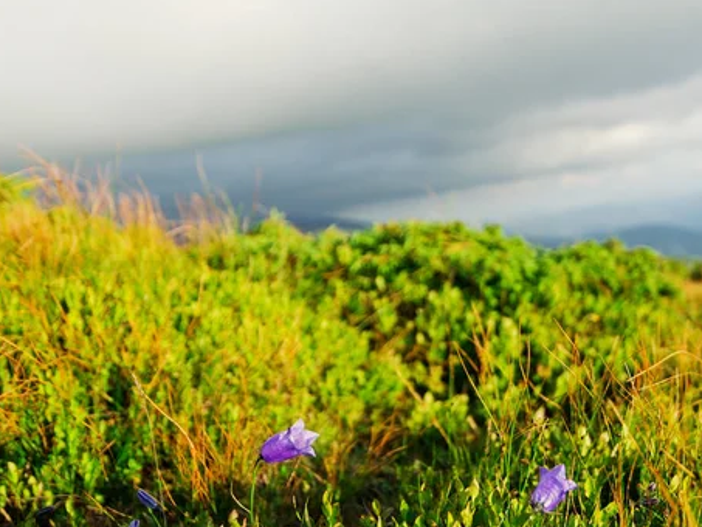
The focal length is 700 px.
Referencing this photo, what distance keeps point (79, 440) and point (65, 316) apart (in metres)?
0.77

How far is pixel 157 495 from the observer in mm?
3687

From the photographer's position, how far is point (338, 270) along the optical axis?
670 cm

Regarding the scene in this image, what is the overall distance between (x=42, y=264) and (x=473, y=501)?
3.79 m

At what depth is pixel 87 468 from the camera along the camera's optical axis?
12.1 feet

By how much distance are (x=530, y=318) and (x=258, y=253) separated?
9.04 feet

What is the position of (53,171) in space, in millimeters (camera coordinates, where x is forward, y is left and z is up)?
(6711, 2743, 850)

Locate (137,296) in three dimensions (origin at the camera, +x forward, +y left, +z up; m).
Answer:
(4.82, 1.43, -0.23)

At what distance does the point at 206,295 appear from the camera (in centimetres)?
506

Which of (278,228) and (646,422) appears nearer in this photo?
(646,422)

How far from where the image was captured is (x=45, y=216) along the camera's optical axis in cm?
598

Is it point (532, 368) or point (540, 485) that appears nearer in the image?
point (540, 485)

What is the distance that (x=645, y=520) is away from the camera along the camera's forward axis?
8.43ft

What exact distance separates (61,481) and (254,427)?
1.01 m

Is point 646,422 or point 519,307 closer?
point 646,422

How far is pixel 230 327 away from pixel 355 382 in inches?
39.8

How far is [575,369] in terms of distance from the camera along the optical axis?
265 cm

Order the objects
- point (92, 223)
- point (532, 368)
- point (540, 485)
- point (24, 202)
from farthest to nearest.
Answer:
1. point (24, 202)
2. point (92, 223)
3. point (532, 368)
4. point (540, 485)

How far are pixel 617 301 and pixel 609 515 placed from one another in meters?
3.92

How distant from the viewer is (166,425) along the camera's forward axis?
155 inches

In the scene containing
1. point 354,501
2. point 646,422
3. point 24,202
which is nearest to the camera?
point 646,422

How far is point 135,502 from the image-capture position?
12.1 feet

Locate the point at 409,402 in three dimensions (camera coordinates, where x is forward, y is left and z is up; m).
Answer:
(5.12, -0.43, -1.02)
